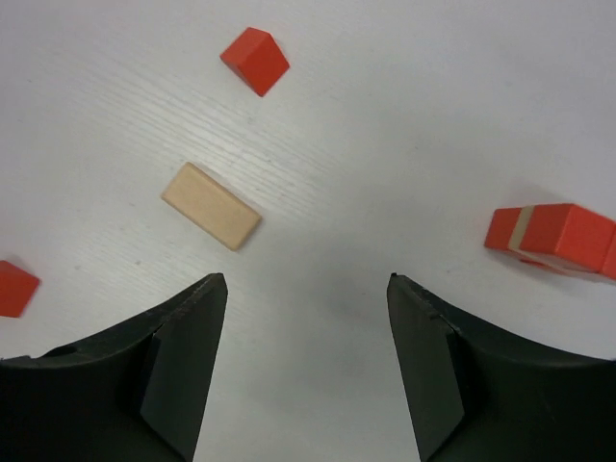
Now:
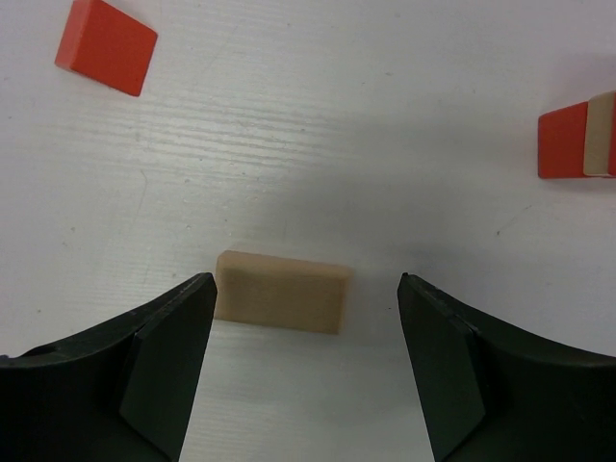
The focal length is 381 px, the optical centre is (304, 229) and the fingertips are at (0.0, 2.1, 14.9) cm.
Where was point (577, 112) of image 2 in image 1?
[514, 212]
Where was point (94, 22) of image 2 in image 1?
[262, 46]
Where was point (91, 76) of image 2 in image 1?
[245, 75]
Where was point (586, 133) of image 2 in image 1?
[516, 225]
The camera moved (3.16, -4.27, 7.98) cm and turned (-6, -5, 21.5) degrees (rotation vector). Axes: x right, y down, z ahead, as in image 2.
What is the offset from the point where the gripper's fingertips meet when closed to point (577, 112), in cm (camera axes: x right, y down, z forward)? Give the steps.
In image 1: (514, 212)
Lens distortion: small
Corrected for the turn = (514, 212) rotated by (6, 5, -21.5) degrees = (534, 82)
Parallax in x = 534 - 577 = -43 px
Pixels from centre = 534 - 304 = 230 px
Depth = (focal length · move right - pixels from centre · move ahead) / parallax = (381 · 3.16 - 230 · 7.98) / (-43) = (1203.96 - 1835.4) / (-43) = -631.44 / (-43) = 14.7 cm
Right of the camera ≈ 10.7 cm
Down from the camera ≈ -4.6 cm
Offset = (right, down, depth) - fingertips = (10.7, -4.6, 14.7) - (0.0, 2.1, 14.9) = (10.7, -6.7, -0.2) cm
Would closing now pinch that exact spot? no
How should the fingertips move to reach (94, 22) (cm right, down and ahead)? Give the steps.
In image 1: (262, 46)
Lens distortion: small
Corrected for the turn = (262, 46) rotated by (6, 5, -21.5) degrees = (219, 22)
Parallax in x = 219 - 94 = 125 px
Pixels from centre = 219 - 304 = -85 px
Depth = (focal length · move right - pixels from centre · move ahead) / parallax = (381 · 3.16 - (-85) · 7.98) / 125 = (1203.96 - (-678.3)) / 125 = 1882.26 / 125 = 15.1 cm
Right of the camera ≈ -8.5 cm
Down from the camera ≈ -8.4 cm
Offset = (right, down, depth) - fingertips = (-8.5, -8.4, 15.1) - (0.0, 2.1, 14.9) = (-8.5, -10.5, 0.2) cm
Would closing now pinch that exact spot? no
